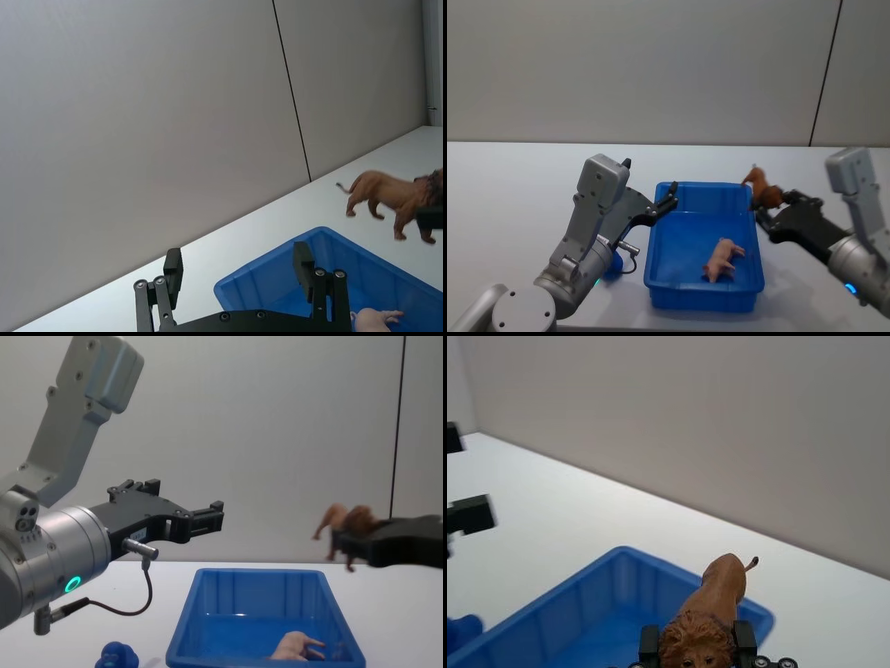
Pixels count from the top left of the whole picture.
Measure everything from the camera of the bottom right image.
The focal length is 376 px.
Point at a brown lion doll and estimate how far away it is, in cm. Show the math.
Location: (713, 598)
Opposite edges: (672, 622), (731, 636)
Size in the image = √((731 - 672)² + (636 - 622)²) = 61 px
Actual size ≈ 2.6 cm
Depth = focal length × actual size / size in the image = 376 × 2.6 / 61 = 16.0 cm
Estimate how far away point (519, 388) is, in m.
0.720
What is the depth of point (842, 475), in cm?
48.1
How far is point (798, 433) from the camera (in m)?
0.485
